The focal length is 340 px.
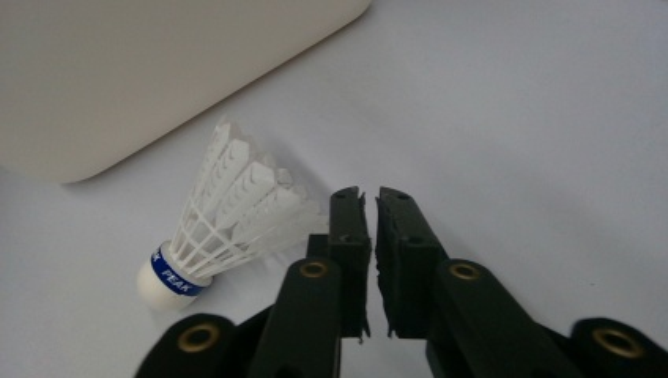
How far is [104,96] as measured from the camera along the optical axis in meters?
0.15

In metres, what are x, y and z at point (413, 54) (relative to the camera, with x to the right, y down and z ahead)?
(0.049, -0.083, 0.211)

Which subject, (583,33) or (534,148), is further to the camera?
(583,33)

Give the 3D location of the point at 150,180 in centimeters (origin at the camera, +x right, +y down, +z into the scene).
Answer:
(-10.4, -0.5, 19.3)

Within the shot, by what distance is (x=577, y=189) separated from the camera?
0.498 feet

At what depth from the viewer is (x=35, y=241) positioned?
184 millimetres

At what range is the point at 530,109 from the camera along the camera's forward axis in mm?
177

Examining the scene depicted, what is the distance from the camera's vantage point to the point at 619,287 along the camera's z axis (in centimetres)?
13.0

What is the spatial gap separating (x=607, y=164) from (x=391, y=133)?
0.10 metres

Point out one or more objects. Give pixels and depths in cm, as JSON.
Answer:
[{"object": "pale worktop", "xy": [552, 111], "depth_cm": 17.5}, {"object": "white bin", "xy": [158, 63], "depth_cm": 15.8}, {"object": "white shuttlecock", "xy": [224, 219], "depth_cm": 11.7}]

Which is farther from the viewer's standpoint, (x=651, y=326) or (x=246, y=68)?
(x=246, y=68)

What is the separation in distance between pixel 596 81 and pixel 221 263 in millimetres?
208

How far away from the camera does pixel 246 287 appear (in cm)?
15.3

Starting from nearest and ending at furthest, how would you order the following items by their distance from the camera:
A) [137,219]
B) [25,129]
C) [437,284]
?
1. [437,284]
2. [25,129]
3. [137,219]

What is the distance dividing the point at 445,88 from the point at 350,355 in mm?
147

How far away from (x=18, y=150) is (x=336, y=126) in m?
0.15

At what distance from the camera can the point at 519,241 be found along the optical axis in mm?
145

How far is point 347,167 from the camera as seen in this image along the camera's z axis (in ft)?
0.58
